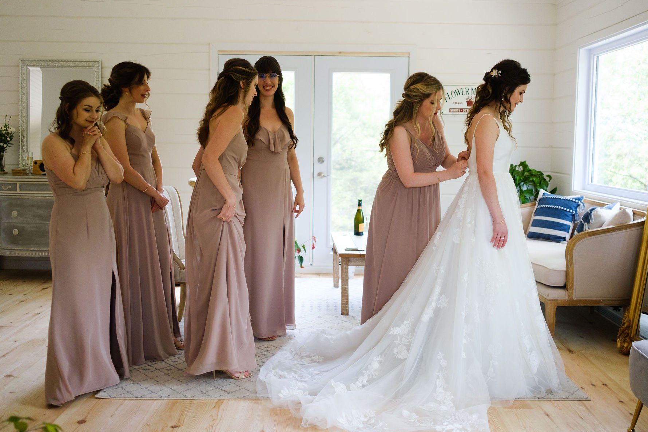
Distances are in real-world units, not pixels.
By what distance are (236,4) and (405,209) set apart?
3.33m

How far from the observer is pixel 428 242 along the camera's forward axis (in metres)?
3.12

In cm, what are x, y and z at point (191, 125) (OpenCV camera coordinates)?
(-129, -88, 568)

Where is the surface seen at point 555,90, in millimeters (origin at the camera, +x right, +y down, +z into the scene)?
(2246, -1222, 5565)

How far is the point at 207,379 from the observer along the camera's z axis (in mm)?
3102

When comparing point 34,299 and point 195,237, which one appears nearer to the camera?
point 195,237

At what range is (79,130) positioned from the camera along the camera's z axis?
282 cm

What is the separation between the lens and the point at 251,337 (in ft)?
10.6

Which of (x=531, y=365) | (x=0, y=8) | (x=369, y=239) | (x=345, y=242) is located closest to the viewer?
(x=531, y=365)

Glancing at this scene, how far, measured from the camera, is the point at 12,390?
117 inches

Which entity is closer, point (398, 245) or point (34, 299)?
point (398, 245)

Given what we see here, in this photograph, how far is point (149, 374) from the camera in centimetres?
318

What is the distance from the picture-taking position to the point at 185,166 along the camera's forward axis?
5.73 m

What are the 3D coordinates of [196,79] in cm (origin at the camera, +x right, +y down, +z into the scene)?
(-123, -132, 563)

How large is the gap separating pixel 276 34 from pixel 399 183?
2.93 metres

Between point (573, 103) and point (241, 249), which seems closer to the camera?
point (241, 249)

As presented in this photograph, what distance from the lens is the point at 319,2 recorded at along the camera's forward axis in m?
5.54

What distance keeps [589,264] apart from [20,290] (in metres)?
4.57

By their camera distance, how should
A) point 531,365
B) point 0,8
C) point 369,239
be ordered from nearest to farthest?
point 531,365, point 369,239, point 0,8

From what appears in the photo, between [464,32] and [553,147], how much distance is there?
55.9 inches

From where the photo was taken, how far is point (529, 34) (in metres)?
5.55

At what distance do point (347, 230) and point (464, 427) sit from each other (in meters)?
3.46

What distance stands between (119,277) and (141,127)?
852mm
